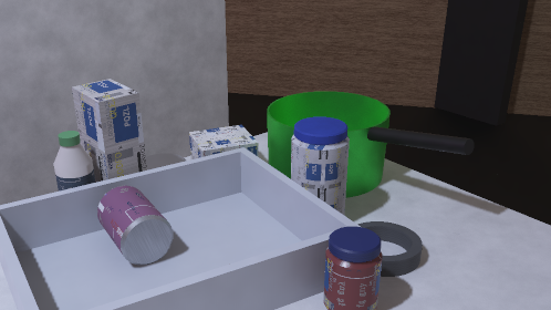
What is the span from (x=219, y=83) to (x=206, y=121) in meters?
0.095

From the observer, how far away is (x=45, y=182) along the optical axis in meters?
1.255

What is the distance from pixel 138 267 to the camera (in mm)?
803

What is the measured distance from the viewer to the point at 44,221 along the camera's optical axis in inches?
33.02

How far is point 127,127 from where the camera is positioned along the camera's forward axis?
0.889 m

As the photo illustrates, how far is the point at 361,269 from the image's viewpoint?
26.81 inches

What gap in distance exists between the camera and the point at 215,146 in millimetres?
1006

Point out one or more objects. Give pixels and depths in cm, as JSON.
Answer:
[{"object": "box", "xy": [111, 127], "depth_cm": 87.1}, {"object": "jar", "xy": [352, 272], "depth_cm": 68.3}, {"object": "can", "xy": [135, 225], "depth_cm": 77.3}]

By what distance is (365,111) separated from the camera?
3.623 feet

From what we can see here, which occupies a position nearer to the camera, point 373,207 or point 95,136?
point 95,136

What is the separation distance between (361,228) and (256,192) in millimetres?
273

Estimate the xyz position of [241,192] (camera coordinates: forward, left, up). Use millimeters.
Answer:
(1006, 55, -61)

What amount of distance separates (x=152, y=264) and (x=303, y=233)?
0.214 metres

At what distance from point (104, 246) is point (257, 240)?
217mm

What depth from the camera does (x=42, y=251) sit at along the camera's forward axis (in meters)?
0.835

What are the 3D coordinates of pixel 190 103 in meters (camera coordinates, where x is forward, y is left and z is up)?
(1.437, 0.198, 0.120)
